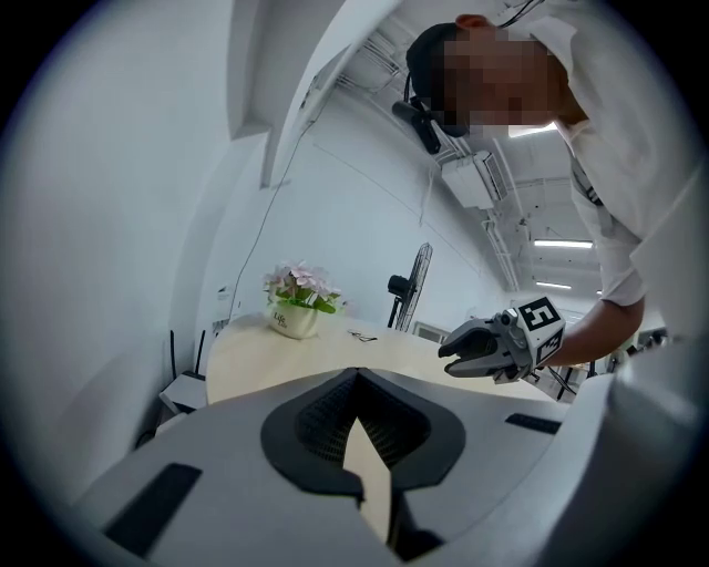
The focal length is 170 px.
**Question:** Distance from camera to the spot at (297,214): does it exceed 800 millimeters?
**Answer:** yes

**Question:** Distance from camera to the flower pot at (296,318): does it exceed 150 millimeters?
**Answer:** yes

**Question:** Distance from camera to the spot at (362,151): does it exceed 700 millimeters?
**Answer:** yes

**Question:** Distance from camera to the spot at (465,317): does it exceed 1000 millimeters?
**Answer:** yes

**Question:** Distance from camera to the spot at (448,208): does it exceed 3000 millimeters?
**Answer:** no

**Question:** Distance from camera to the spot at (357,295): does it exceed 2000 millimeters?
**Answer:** no

